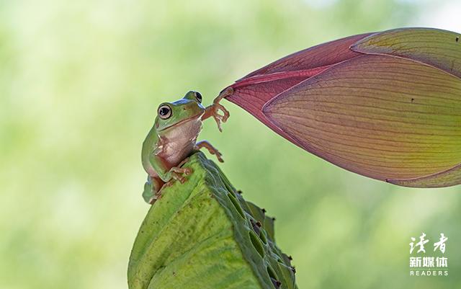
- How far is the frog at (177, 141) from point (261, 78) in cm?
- Straight line: 4.8 centimetres.
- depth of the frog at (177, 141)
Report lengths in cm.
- Roughly 33.8 centimetres from the viewpoint.
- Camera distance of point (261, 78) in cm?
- Depth: 30.6 centimetres.
